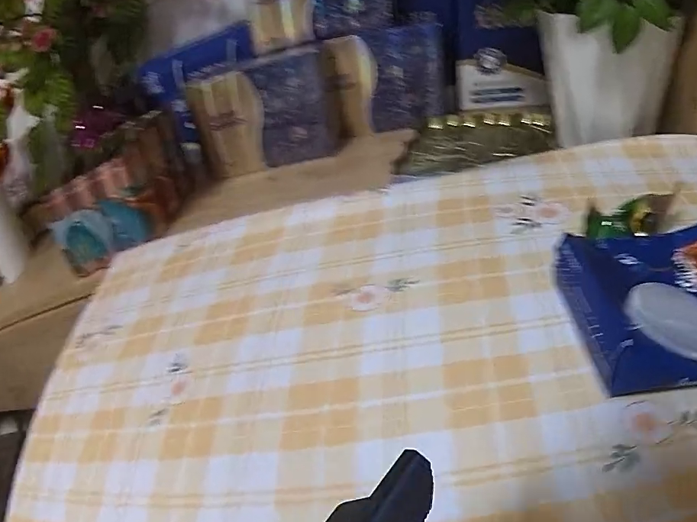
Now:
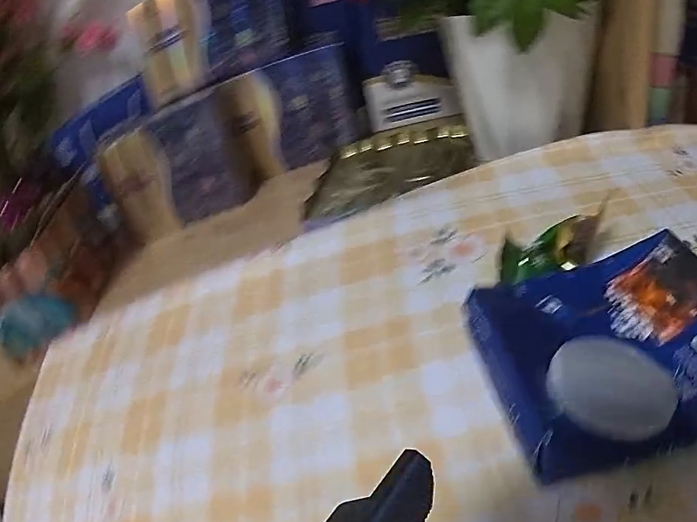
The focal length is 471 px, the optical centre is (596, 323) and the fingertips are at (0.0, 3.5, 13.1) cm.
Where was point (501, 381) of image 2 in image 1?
[584, 308]
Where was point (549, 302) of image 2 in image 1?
[625, 258]
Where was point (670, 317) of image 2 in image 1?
out of view
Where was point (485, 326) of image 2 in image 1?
[574, 263]
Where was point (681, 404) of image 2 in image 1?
out of view
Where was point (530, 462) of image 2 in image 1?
[602, 375]
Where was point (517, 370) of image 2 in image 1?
[602, 296]
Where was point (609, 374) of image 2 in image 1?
[676, 309]
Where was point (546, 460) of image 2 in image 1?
[621, 368]
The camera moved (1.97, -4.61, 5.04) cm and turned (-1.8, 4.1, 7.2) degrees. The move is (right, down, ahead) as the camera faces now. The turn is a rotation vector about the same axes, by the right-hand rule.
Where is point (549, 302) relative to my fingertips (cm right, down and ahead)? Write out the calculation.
Match in image 1: (625, 258)
Lens distortion: small
Without the rotation = (625, 258) rotated by (1.8, -4.1, -7.2) degrees = (582, 242)
Shift in y = 242 - 302 = -60 px
Pixels from centre = 242 - 323 = -81 px
Depth = (focal length * move down - pixels from centre * move ahead) / shift = (471 * (-4.61) - (-81) * 5.04) / (-60) = (-2171.31 - (-408.24)) / (-60) = -1763.07 / (-60) = 29.4 cm
Right of the camera = (x - centre x) * depth / focal length = (549 - 596) * 29.4 / 471 = -2.9 cm
Down from the camera = (y - centre y) * depth / focal length = (302 - 323) * 29.4 / 471 = -1.3 cm
Offset = (right, down, depth) - fingertips = (-2.9, -1.3, 29.4) - (0.0, 3.5, 13.1) = (-2.9, -4.8, 16.3) cm
Between the fingers? no
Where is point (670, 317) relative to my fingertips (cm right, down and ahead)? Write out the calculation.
Match in image 1: out of view, so can't triangulate
Depth by eye ≈ 27.8 cm
Right of the camera = (x - centre x) * depth / focal length = (670 - 596) * 27.8 / 471 = 4.4 cm
Down from the camera = (y - centre y) * depth / focal length = (317 - 323) * 27.8 / 471 = -0.4 cm
Offset = (right, down, depth) - fingertips = (4.4, -0.4, 27.8) - (0.0, 3.5, 13.1) = (4.4, -3.9, 14.7) cm
Between the fingers? no
